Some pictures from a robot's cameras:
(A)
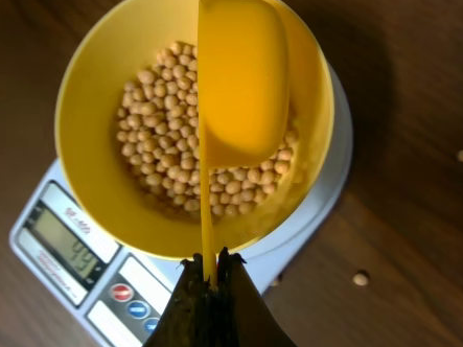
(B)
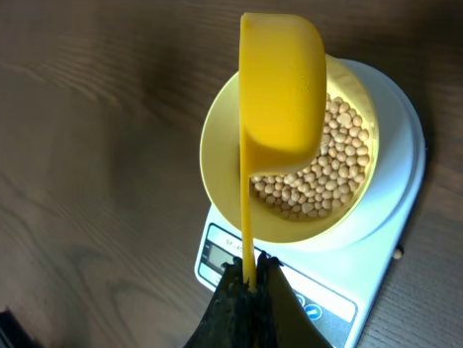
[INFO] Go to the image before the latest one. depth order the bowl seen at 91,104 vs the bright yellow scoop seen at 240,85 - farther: The bowl
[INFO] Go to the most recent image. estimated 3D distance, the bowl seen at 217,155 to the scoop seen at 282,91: 130 mm
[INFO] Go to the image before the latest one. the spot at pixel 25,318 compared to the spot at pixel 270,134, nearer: The spot at pixel 270,134
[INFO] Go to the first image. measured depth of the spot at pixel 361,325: 198 mm
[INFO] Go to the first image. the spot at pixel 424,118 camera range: 201 mm
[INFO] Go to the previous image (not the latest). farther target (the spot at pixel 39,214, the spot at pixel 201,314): The spot at pixel 39,214
